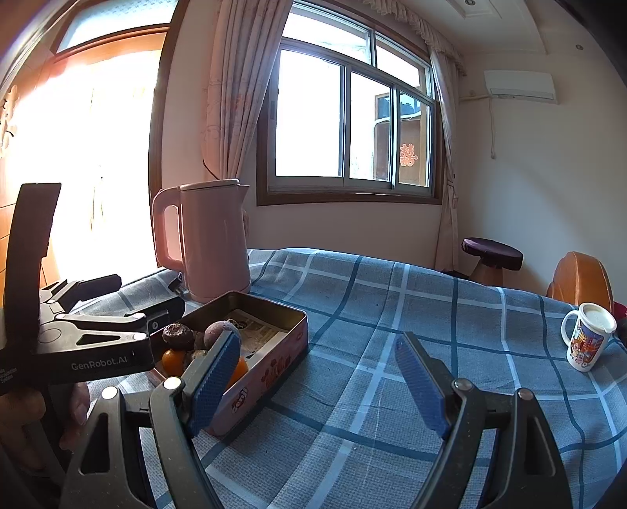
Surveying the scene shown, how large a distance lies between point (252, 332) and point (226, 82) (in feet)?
3.549

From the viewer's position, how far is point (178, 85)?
742mm

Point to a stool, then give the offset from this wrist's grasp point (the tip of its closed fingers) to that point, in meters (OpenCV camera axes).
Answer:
(492, 255), offset (1.425, -0.156, 1.434)

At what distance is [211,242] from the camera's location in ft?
1.330

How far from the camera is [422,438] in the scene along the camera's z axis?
0.180 meters

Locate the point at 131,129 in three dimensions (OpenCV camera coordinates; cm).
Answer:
(-87.4, -66.9, 73.9)

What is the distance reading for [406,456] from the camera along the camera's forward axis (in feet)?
0.538

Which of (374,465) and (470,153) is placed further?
(470,153)

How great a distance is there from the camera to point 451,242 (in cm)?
216.2

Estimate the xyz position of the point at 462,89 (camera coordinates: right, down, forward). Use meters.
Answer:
(1.602, -1.972, 1.692)

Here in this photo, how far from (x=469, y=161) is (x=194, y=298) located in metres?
2.702

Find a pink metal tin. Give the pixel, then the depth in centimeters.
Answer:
(274, 358), 25.8 centimeters

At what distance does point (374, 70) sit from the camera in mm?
1303

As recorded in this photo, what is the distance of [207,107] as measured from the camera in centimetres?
83.4

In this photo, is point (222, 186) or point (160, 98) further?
point (160, 98)

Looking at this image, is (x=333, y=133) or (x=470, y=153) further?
(x=470, y=153)

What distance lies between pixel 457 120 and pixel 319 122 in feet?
5.826

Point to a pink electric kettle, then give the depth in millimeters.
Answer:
(212,239), 406 millimeters

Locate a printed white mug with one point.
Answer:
[588,337]

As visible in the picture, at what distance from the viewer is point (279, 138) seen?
121.5cm

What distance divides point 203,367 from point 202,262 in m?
0.370
